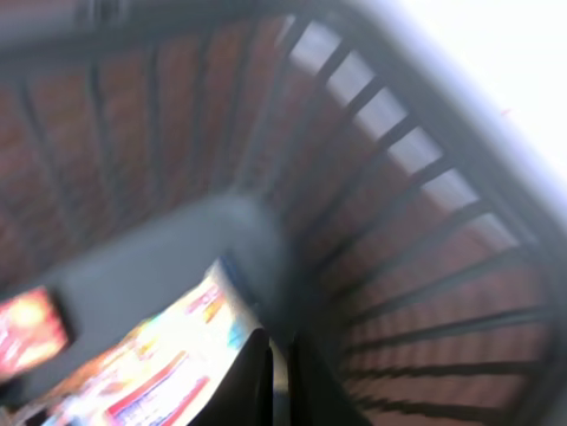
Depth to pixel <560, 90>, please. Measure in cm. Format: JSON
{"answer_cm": 41.0}
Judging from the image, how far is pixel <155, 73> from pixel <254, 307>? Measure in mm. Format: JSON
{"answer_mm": 245}
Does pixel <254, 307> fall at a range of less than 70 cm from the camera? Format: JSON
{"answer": true}
